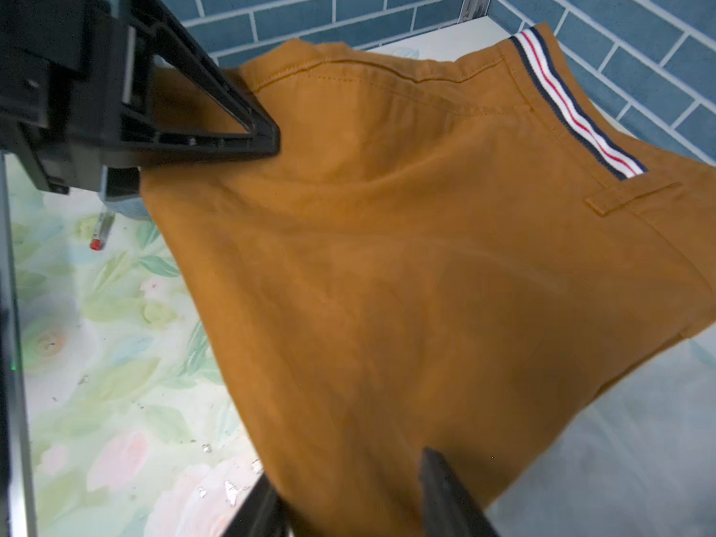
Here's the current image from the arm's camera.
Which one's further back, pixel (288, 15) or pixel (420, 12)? Of pixel (288, 15) and pixel (420, 12), the one with the larger depth is pixel (420, 12).
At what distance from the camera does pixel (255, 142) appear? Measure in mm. Pixel (255, 142) lies at roughly 177 millimeters from the camera.
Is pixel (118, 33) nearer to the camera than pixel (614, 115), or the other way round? When pixel (614, 115) and pixel (118, 33) are compared by distance to the camera, the closer is pixel (118, 33).
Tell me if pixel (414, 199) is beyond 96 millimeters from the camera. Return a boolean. True
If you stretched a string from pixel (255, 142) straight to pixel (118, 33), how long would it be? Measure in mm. The straight-line distance between pixel (255, 142) and pixel (118, 33) is 66 millimeters.
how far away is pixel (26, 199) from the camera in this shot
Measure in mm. The camera sees pixel (26, 199) at a depth of 330 millimeters.
